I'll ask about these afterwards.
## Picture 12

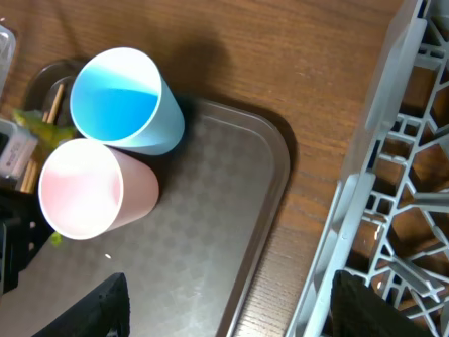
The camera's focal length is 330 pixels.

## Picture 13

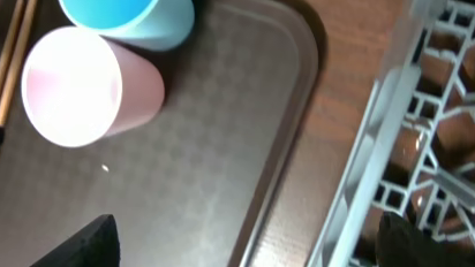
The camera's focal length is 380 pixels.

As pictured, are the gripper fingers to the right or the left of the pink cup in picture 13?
right

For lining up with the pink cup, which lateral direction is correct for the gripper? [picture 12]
left

